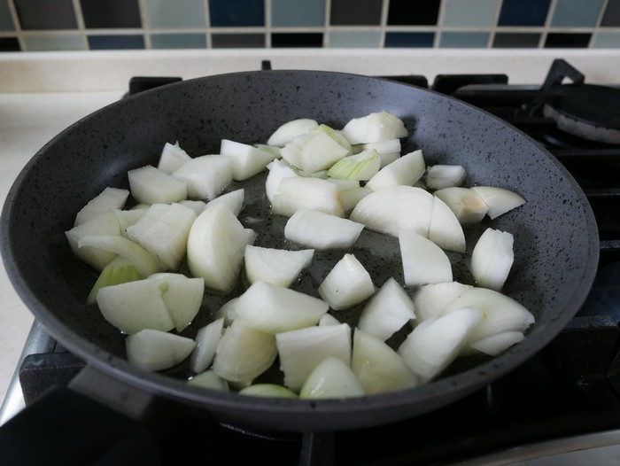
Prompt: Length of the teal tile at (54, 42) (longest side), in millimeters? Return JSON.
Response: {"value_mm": 47}

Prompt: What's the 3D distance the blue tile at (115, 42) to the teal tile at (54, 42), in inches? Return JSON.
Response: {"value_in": 1.8}

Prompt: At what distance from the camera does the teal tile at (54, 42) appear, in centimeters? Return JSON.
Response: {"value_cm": 65.3}

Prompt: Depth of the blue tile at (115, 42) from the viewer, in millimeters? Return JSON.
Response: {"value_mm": 657}

